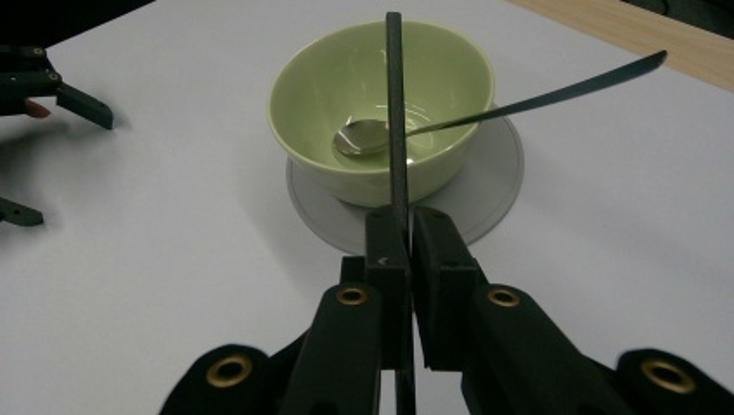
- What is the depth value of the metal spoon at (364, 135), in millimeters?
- around 250 mm
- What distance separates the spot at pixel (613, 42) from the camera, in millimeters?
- around 337 mm
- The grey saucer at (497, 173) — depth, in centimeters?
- around 24.1 cm
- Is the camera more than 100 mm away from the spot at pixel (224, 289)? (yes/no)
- yes
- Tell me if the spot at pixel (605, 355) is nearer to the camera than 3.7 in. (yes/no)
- no
